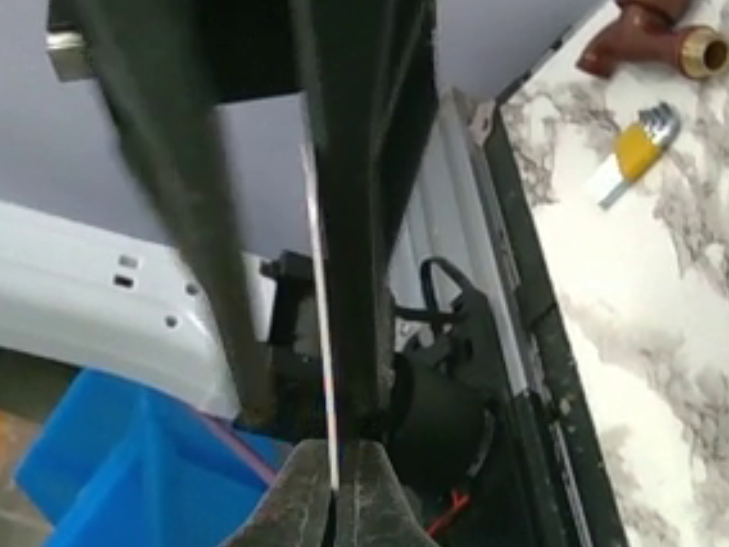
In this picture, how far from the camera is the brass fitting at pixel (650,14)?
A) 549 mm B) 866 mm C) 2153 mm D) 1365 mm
A) 549 mm
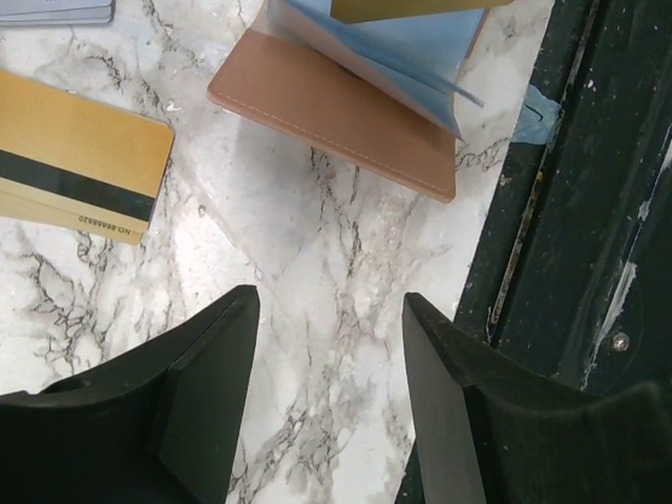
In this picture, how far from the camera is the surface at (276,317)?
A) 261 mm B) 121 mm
A) 261 mm
